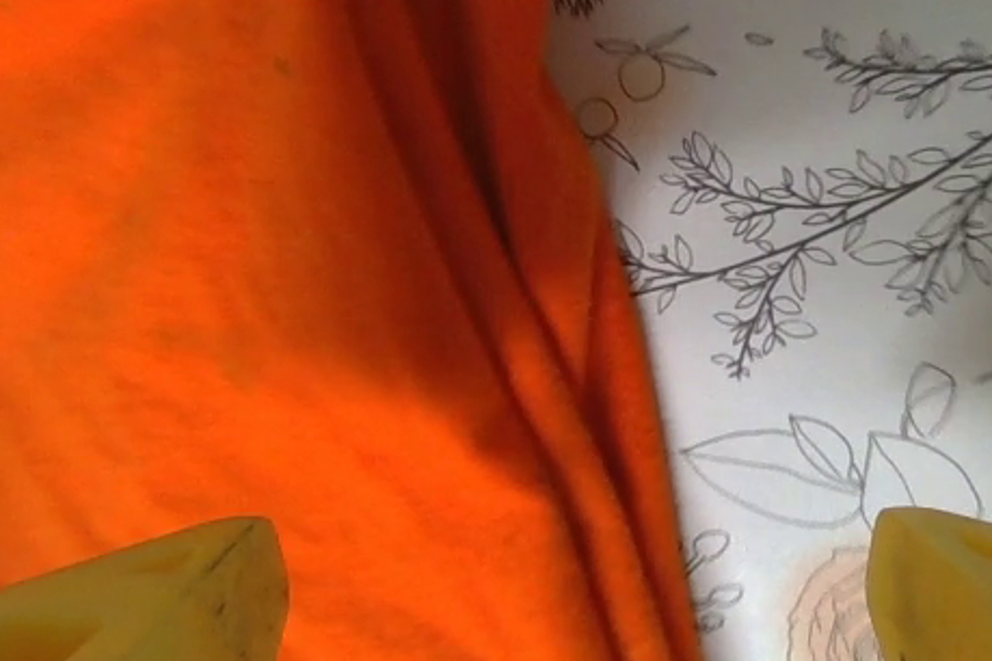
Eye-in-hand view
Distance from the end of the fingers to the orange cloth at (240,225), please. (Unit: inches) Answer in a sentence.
From the fingertips, the distance to the orange cloth at (240,225) comes to 2.7 inches.
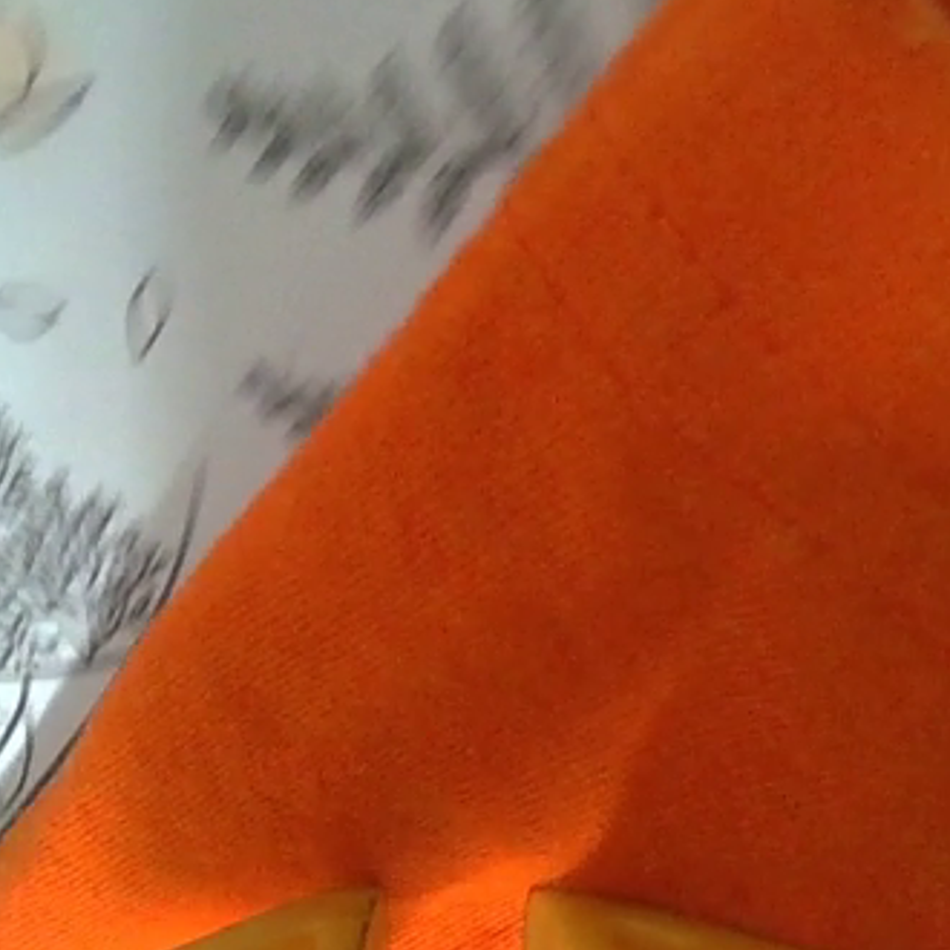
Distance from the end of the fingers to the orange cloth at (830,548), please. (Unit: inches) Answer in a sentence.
From the fingertips, the distance to the orange cloth at (830,548) comes to 1.8 inches.
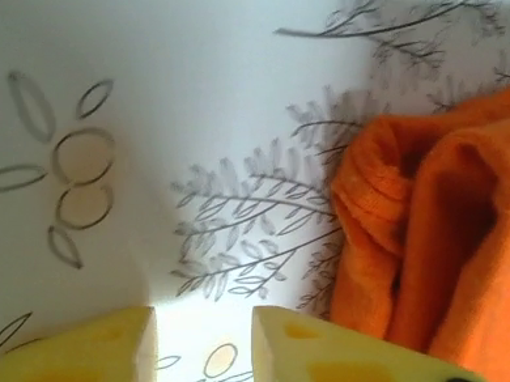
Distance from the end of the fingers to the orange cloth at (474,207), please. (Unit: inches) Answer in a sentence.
From the fingertips, the distance to the orange cloth at (474,207) comes to 2.2 inches.
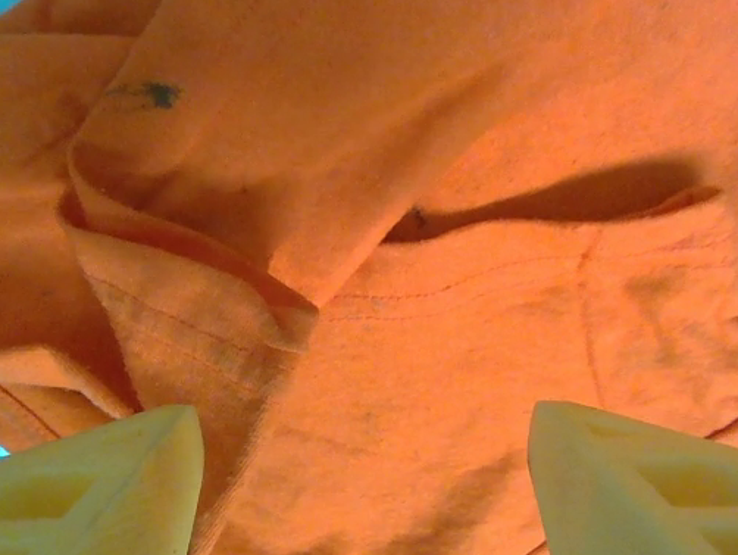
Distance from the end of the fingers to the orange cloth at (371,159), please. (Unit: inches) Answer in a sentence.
From the fingertips, the distance to the orange cloth at (371,159) comes to 2.2 inches.
